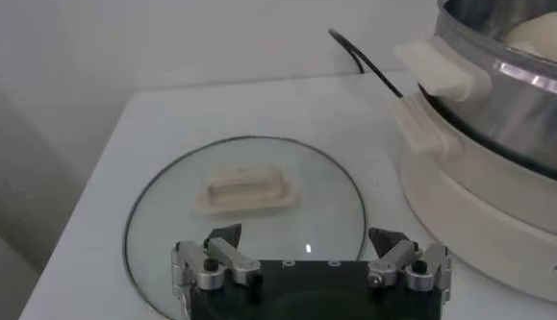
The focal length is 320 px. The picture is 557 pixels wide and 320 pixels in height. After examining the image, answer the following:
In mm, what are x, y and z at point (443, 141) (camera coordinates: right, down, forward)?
(138, -15, 258)

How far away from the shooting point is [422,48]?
254 mm

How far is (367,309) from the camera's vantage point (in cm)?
12.9

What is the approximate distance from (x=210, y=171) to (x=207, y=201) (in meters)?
0.086

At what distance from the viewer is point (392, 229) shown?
357mm

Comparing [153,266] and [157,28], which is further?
[157,28]

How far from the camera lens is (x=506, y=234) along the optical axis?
257 mm

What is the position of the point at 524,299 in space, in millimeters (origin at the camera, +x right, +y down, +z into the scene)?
(232, 131, 289)

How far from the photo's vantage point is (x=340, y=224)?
0.359 metres

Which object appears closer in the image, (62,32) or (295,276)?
(295,276)

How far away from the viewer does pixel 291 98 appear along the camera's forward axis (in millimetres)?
558

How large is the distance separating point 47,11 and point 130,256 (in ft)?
1.378

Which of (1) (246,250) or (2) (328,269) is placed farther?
(1) (246,250)

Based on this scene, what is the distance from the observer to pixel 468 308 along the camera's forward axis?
288mm

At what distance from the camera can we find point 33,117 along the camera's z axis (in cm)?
60.3

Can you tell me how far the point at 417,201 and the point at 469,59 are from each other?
6.75 inches

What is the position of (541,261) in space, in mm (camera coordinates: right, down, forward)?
(216, 84, 251)

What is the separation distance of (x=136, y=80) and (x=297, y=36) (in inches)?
11.97

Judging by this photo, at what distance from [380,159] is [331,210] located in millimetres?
121

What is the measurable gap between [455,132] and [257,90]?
389 mm

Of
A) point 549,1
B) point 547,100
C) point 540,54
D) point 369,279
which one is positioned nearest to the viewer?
point 369,279

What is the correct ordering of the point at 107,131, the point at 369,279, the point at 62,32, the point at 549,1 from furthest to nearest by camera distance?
1. the point at 107,131
2. the point at 62,32
3. the point at 549,1
4. the point at 369,279

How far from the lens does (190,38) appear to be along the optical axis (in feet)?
1.793
